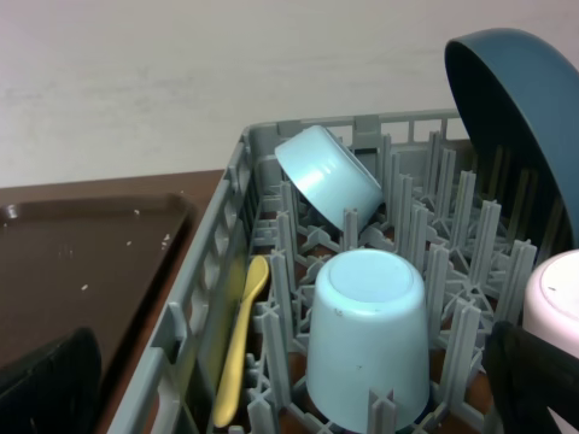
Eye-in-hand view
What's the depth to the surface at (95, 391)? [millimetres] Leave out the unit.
95
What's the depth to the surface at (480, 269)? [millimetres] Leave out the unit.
327
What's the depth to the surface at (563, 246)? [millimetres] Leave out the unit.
276
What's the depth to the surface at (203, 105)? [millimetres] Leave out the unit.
572
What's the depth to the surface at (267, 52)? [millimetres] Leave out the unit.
536
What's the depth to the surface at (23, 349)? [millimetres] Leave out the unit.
326
